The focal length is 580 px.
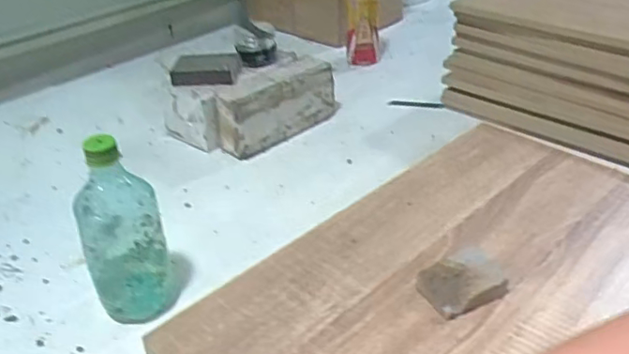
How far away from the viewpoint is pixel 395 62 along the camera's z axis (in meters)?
1.219

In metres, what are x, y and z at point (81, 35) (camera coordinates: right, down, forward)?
(-0.487, -0.295, 1.204)

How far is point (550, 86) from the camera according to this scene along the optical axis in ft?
2.888

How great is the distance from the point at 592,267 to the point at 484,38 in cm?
45.2

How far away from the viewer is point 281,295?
56.1cm

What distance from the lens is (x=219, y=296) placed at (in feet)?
1.836

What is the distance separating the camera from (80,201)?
23.37 inches

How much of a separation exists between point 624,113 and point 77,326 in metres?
0.762

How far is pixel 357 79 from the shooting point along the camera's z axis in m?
1.144

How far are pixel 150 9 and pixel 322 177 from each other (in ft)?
2.249

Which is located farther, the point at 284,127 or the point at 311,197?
the point at 284,127

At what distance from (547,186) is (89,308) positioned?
1.826 feet

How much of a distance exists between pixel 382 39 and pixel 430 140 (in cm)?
45.1

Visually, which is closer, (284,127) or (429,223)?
(429,223)

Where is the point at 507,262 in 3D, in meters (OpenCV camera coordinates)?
(0.198, 0.087, 0.591)

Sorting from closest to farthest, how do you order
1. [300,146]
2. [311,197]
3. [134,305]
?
[134,305] → [311,197] → [300,146]

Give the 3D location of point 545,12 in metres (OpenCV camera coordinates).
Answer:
(0.357, -0.254, 0.894)

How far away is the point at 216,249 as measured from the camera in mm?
721

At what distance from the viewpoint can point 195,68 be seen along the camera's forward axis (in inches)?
36.14

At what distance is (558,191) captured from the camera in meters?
0.698

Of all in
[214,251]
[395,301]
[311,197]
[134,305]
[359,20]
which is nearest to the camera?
[395,301]

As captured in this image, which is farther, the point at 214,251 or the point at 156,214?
the point at 214,251

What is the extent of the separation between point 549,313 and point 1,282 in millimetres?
606
